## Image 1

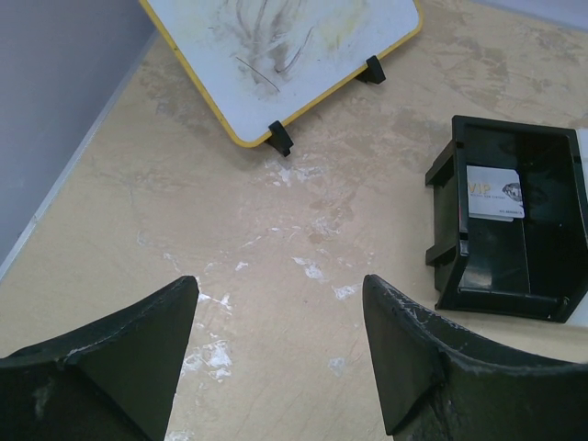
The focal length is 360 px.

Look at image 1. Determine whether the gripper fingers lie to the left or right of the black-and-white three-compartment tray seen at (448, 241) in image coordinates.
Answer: Left
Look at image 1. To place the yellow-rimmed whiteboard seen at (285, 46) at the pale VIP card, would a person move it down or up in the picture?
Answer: Down
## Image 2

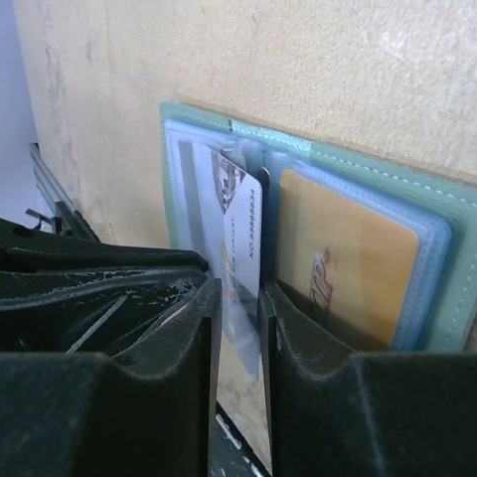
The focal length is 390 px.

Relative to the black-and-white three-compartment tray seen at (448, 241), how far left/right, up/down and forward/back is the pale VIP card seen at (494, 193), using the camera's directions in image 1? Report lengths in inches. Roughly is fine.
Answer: 3 in right, 2 in up, 3 in forward
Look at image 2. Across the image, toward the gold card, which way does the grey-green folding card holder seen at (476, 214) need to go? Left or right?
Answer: Left
